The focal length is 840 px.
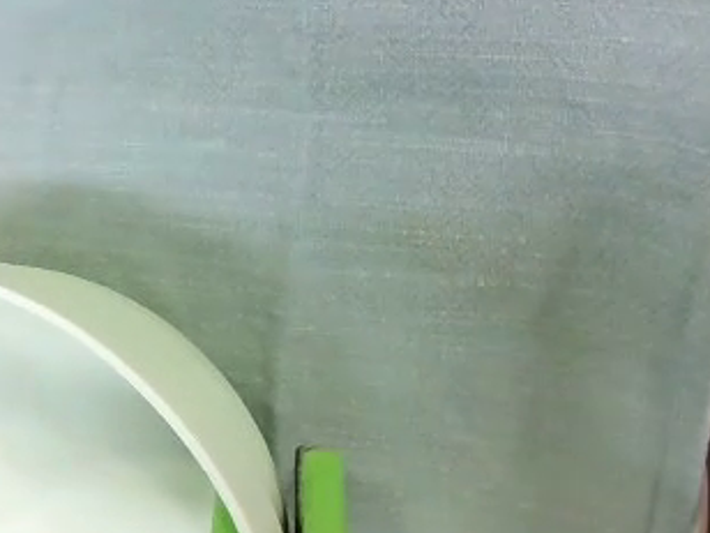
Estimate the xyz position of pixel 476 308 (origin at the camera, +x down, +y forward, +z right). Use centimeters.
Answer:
(0.8, 16.0, 2.3)

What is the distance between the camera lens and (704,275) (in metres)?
0.13

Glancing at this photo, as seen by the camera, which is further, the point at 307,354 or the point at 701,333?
the point at 307,354

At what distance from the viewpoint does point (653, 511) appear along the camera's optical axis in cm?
15.5

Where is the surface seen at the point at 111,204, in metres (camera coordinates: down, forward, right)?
(-0.013, 0.170, -0.051)

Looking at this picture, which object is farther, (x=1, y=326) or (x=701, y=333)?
(x=1, y=326)

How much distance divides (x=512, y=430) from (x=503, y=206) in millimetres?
45

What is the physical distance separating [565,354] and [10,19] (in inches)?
5.24

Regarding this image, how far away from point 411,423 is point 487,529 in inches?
1.13

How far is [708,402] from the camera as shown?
0.436 ft

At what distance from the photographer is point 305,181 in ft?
0.53

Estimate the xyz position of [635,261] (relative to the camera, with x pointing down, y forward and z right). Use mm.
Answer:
(-1, 147, 51)

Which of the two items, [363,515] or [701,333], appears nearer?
[701,333]

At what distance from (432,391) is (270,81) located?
0.224 ft

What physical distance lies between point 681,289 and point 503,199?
0.120 feet

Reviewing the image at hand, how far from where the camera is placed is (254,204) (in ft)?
0.54

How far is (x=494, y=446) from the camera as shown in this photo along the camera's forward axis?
0.17 m

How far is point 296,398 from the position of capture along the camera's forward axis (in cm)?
17.1

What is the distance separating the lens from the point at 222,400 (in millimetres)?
132

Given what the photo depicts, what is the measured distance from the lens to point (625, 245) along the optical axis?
14.8 cm

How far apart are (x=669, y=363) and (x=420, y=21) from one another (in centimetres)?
7.6
